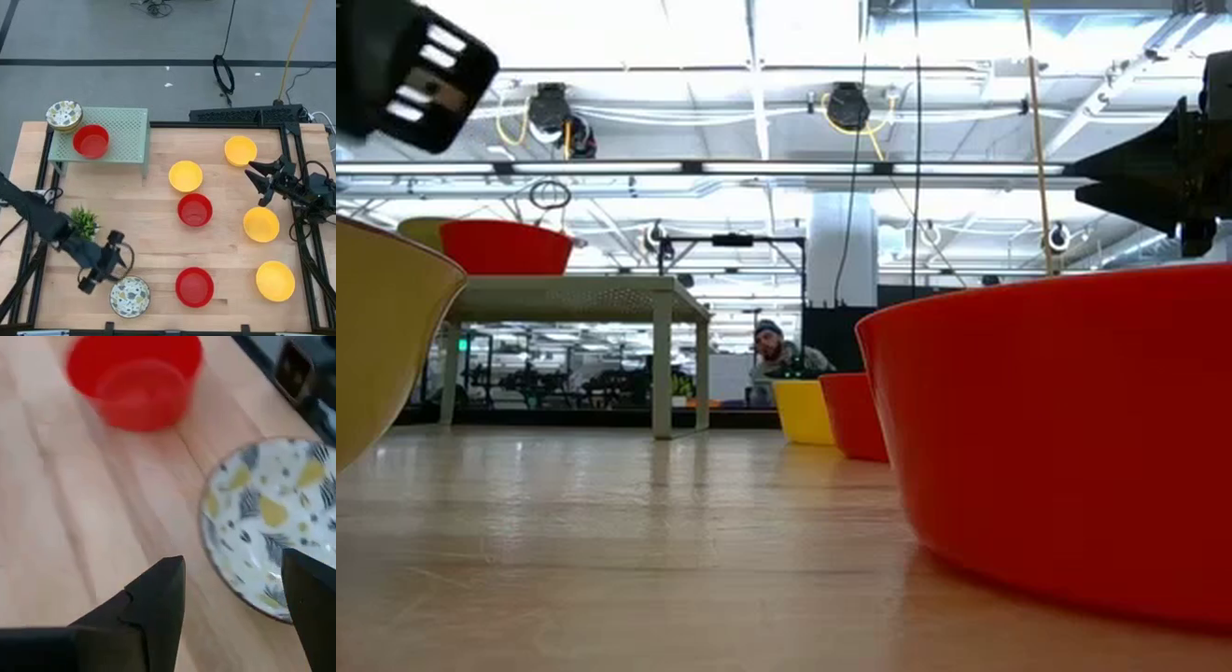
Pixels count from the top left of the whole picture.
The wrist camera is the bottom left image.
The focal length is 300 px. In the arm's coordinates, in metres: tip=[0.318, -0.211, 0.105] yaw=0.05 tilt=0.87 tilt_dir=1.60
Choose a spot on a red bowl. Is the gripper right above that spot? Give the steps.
Red bowl: pixel (135, 383)
Spot straight below the gripper: (215, 615)
Offset right in the picture: about -0.077 m
Offset up in the picture: about 0.222 m
Picture right, in the arm's axes = (cos(yaw), sin(yaw)) = (cos(0.05), sin(0.05)) = (0.999, 0.050)
Picture up, in the arm's axes = (-sin(yaw), cos(yaw)) = (-0.050, 0.999)
Move = offset right * picture right + offset up * picture up = -0.077 * (0.999, 0.050) + 0.222 * (-0.050, 0.999) = (-0.088, 0.218) m
Target = tip + move = (0.318, -0.211) + (-0.088, 0.218) = (0.230, 0.007) m
Distance to move = sqrt((-0.088)^2 + 0.218^2) = 0.235 m
Lined up (within 0.02 m)? 0.235 >= 0.02, so no
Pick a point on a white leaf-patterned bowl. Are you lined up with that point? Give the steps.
White leaf-patterned bowl: pixel (303, 523)
Spot straight below the gripper: (215, 615)
Offset right in the picture: about 0.066 m
Offset up in the picture: about 0.064 m
Picture right, in the arm's axes = (cos(yaw), sin(yaw)) = (cos(0.05), sin(0.05)) = (0.999, 0.050)
Picture up, in the arm's axes = (-sin(yaw), cos(yaw)) = (-0.050, 0.999)
Move = offset right * picture right + offset up * picture up = 0.066 * (0.999, 0.050) + 0.064 * (-0.050, 0.999) = (0.063, 0.067) m
Target = tip + move = (0.318, -0.211) + (0.063, 0.067) = (0.381, -0.144) m
Distance to move = sqrt(0.063^2 + 0.067^2) = 0.092 m
Lined up (within 0.02 m)? 0.092 >= 0.02, so no
